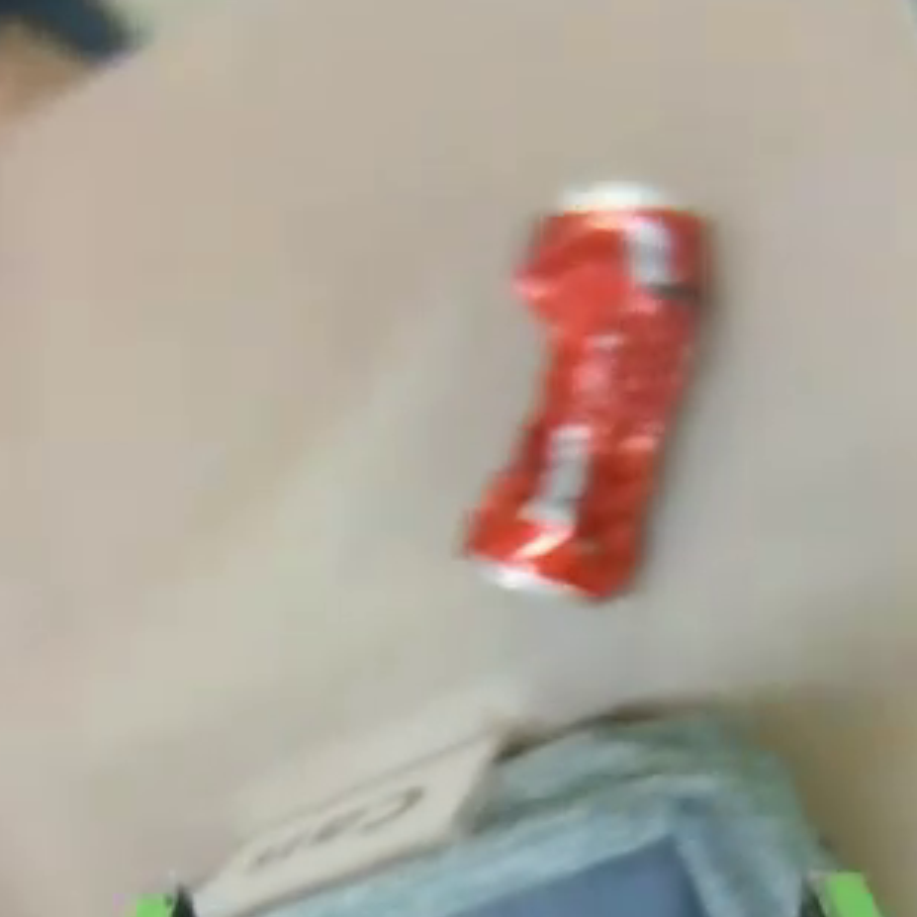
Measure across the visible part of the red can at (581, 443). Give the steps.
Actual size ≈ 12.5 cm
Edge pixels: (552, 591), (632, 190)
Size in the image = √((632 - 552)² + (591 - 190)²) = 409 px
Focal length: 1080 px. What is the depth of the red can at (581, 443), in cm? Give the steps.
Distance = focal length × actual size / size in the image = 1080 × 12.5 / 409 = 33.0 cm
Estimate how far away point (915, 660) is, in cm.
32.9
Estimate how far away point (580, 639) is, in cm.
36.5
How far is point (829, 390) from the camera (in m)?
0.335
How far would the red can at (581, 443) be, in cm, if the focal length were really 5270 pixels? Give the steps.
Distance = focal length × actual size / size in the image = 5270 × 12.5 / 409 = 161.1 cm
